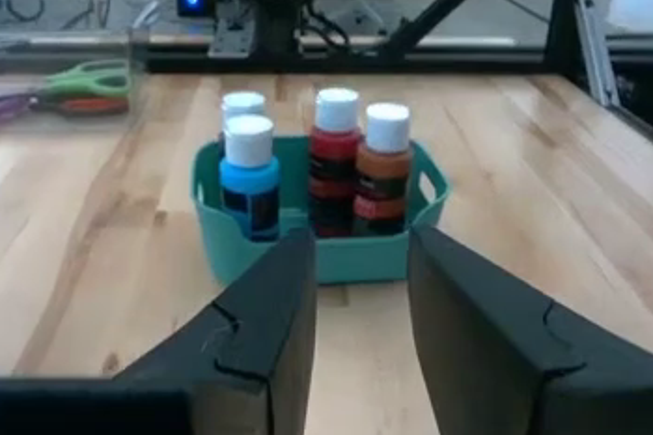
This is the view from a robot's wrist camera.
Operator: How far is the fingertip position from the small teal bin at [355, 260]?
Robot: 253 mm
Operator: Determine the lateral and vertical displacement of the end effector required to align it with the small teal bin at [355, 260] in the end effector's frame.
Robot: right 16 mm / down 131 mm
